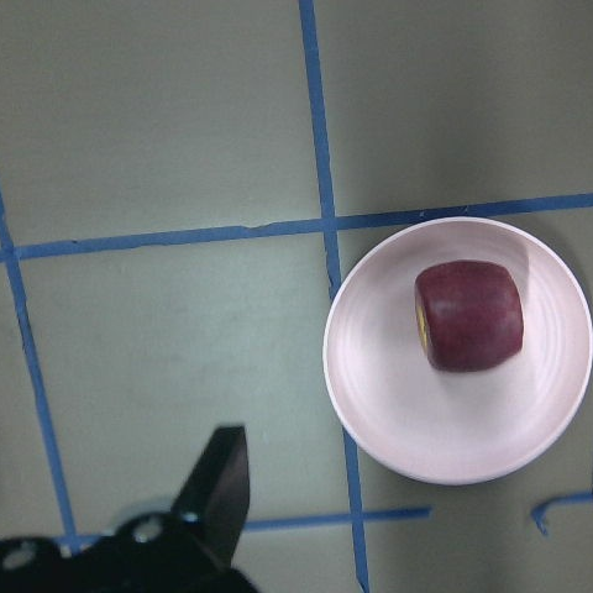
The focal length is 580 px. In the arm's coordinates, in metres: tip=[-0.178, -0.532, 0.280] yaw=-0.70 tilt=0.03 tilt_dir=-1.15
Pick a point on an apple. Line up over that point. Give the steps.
Apple: pixel (468, 305)
Spot straight below the gripper: (391, 266)
Gap right in the picture ≈ 0.048 m
Gap up in the picture ≈ -0.015 m
Picture right, in the arm's axes = (cos(yaw), sin(yaw)) = (cos(-0.70), sin(-0.70)) = (0.765, -0.644)
Picture up, in the arm's axes = (-sin(yaw), cos(yaw)) = (0.644, 0.765)
Move = gap right · picture right + gap up · picture up = 0.048 · (0.765, -0.644) + (-0.015) · (0.644, 0.765) = (0.027, -0.042) m
New position = tip + move = (-0.178, -0.532) + (0.027, -0.042) = (-0.151, -0.574) m
Length of the move = √(0.027² + (-0.042)²) = 0.050 m
Lined up already (within 0.02 m)? 0.050 ≥ 0.02, so no
